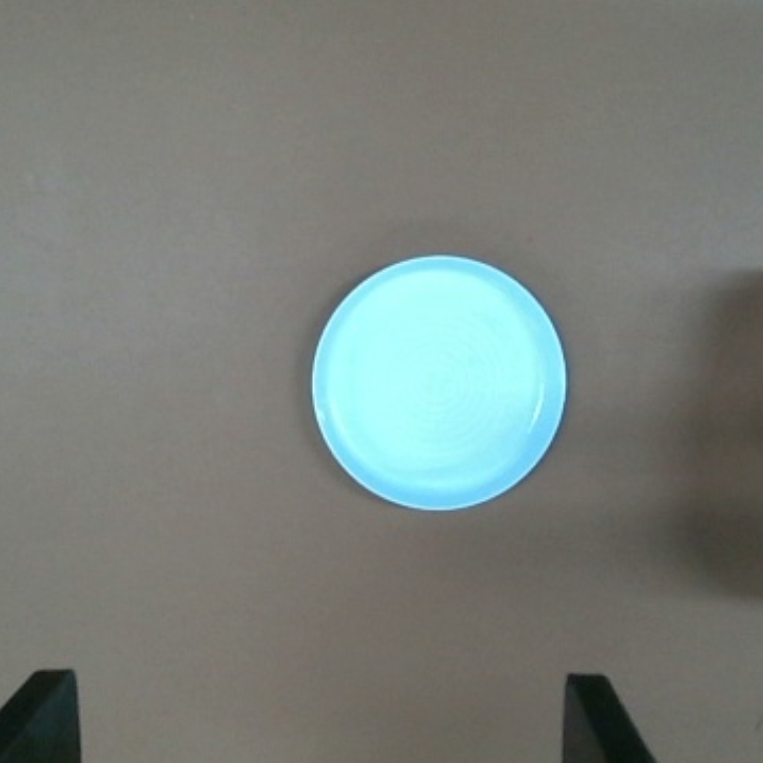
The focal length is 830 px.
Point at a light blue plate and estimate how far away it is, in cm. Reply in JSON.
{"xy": [438, 362], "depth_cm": 61.7}
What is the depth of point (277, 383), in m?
0.618
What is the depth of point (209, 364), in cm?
61.5
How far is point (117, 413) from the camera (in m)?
0.615
